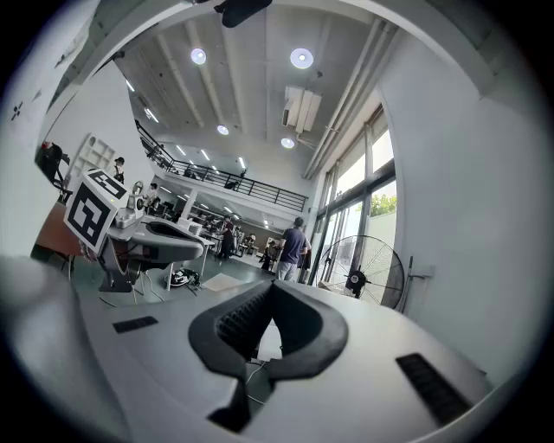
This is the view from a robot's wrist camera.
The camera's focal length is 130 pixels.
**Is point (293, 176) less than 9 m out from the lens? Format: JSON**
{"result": true}

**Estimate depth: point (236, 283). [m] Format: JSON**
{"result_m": 2.85}

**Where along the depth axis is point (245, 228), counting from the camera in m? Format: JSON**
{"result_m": 6.52}

